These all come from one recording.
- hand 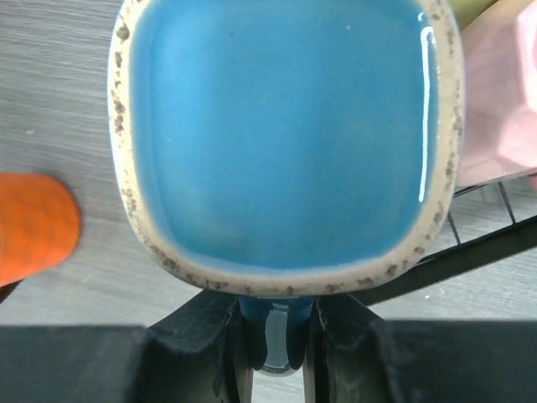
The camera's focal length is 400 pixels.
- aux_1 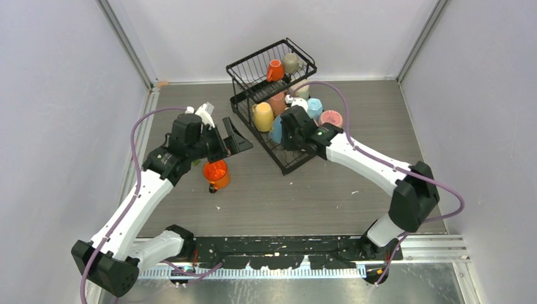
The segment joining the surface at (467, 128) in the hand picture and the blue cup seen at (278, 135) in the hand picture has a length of 13.0 cm.
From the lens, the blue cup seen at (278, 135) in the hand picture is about 7.7 cm away.
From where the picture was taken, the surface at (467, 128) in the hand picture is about 17.2 cm away.
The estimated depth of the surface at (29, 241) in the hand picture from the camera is 29.5 cm.
